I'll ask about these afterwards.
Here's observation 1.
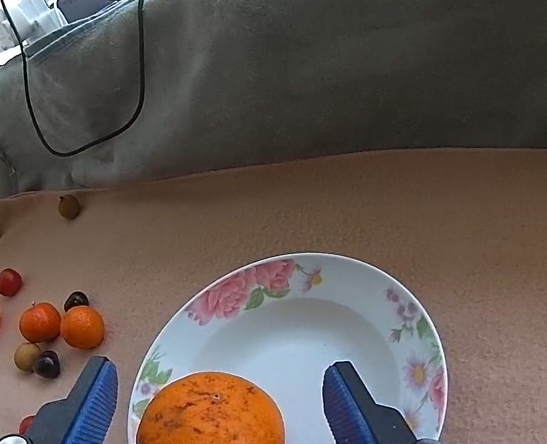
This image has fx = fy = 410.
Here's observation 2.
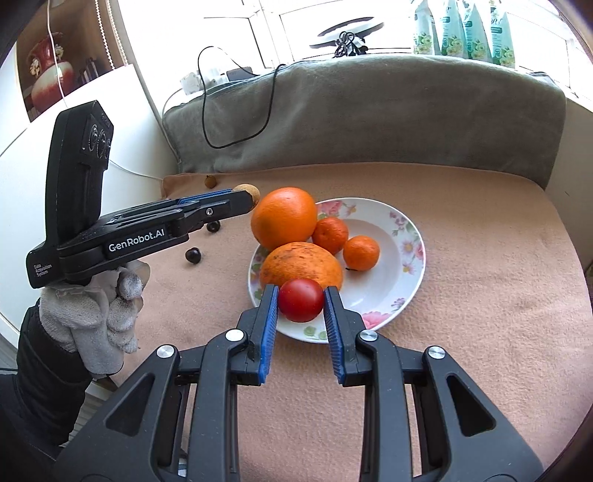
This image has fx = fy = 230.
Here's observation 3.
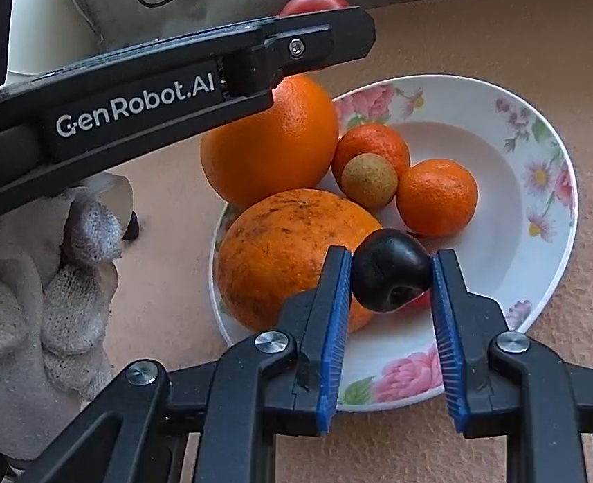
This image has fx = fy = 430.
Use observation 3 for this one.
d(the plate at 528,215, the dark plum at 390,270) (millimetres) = 84
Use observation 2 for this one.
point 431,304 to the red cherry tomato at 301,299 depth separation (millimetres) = 65
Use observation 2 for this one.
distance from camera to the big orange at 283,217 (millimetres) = 215
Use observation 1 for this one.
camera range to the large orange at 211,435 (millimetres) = 154
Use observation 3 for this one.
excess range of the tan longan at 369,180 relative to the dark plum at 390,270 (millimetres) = 66
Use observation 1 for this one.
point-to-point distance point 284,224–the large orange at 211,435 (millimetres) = 194
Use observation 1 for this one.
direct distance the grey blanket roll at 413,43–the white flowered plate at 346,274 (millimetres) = 160
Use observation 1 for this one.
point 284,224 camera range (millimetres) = 324
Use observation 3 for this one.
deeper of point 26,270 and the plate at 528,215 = plate at 528,215
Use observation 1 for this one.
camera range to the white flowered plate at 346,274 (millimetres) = 240
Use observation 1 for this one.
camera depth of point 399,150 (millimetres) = 322
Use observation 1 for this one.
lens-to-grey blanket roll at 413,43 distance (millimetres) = 247
